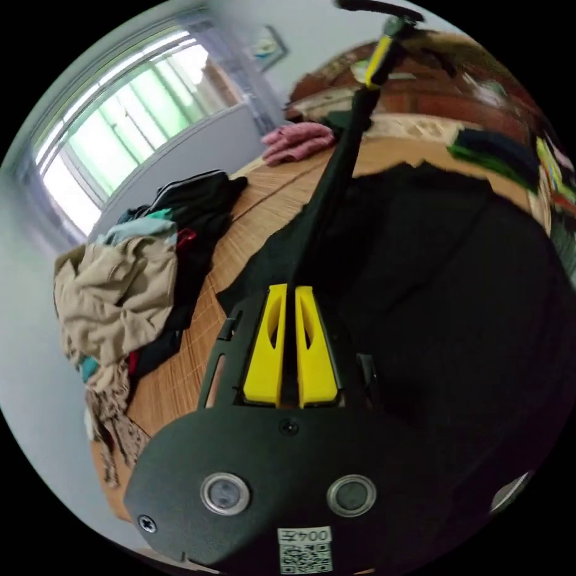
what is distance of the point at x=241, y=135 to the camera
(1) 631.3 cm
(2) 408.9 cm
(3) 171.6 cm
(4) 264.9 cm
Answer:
3
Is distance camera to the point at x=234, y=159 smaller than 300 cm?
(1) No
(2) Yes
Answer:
2
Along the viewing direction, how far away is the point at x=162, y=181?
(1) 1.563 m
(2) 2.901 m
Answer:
1
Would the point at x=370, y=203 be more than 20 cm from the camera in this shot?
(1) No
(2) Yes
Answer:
2
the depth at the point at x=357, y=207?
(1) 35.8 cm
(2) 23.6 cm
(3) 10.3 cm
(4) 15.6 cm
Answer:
1
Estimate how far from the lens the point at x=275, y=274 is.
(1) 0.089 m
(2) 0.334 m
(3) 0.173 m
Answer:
2
